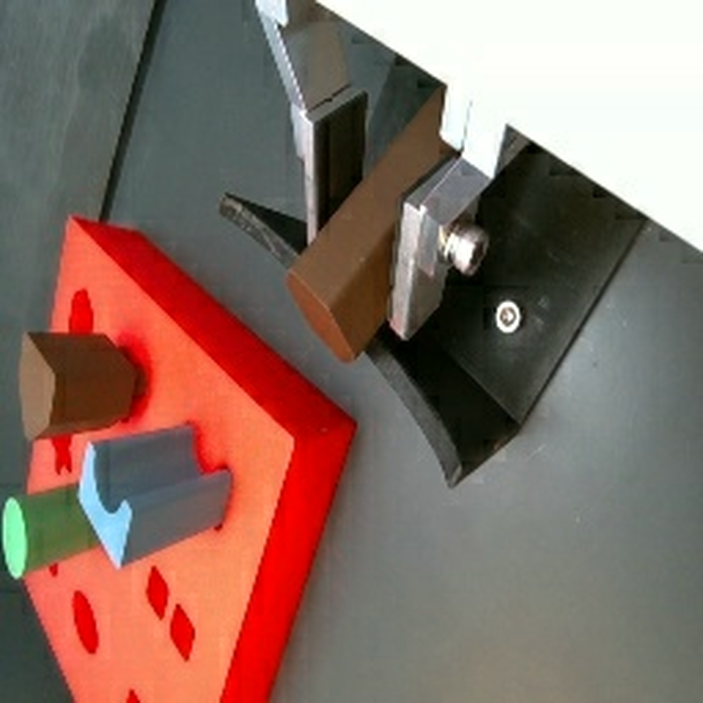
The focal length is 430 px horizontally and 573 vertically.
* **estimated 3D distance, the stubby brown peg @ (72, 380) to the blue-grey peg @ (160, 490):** 0.071 m
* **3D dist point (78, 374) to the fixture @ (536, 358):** 0.211 m
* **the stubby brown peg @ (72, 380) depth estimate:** 0.208 m
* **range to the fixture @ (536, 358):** 0.169 m
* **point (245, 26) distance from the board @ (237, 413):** 0.187 m
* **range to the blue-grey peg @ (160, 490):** 0.178 m
